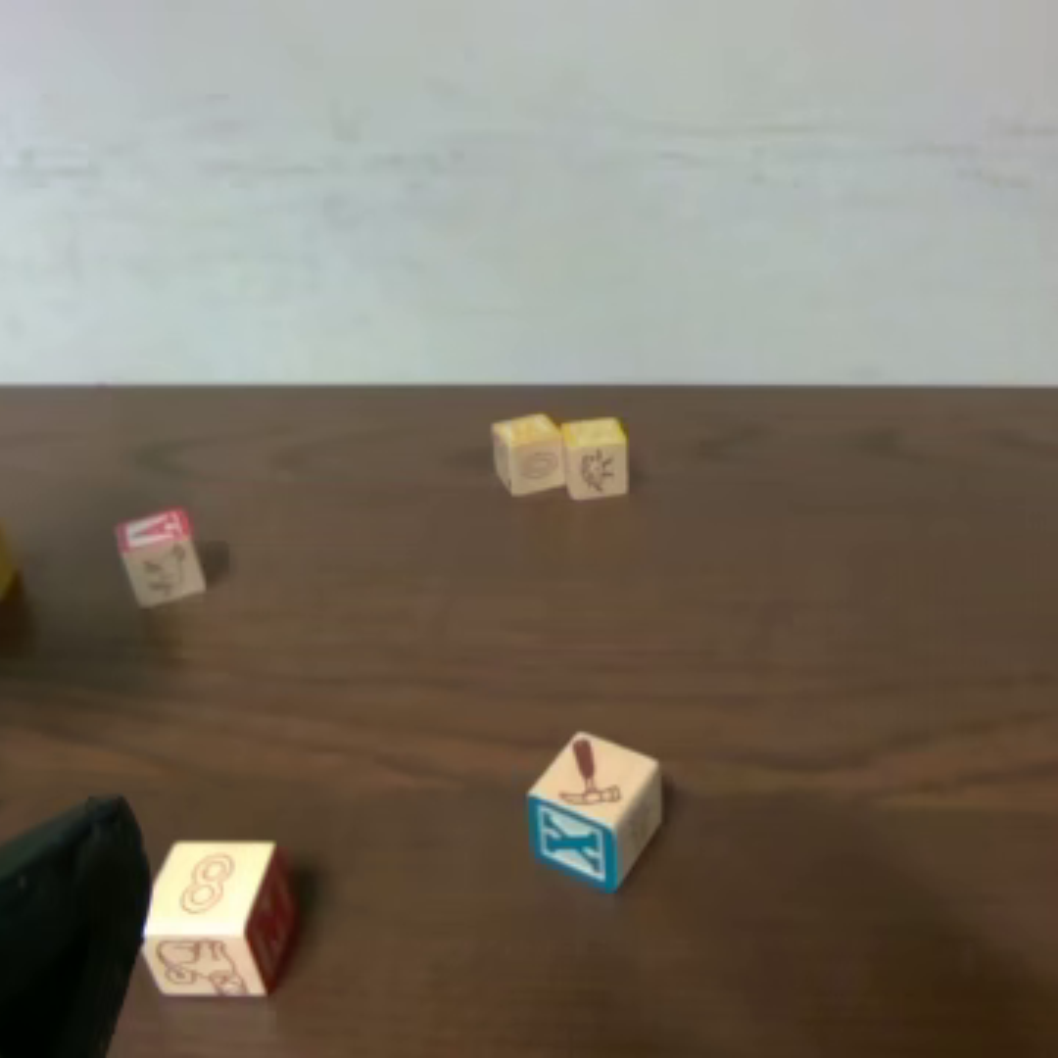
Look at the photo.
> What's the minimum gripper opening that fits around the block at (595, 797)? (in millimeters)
Around 38 mm
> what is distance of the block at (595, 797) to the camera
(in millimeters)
Around 281 mm
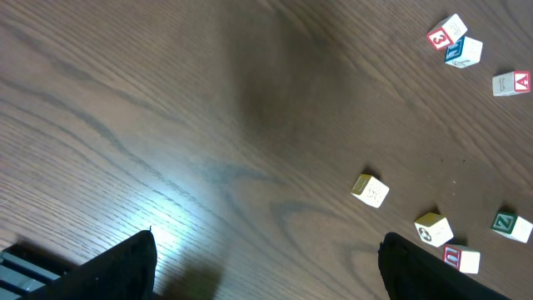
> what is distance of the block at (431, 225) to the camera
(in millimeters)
Around 359 mm
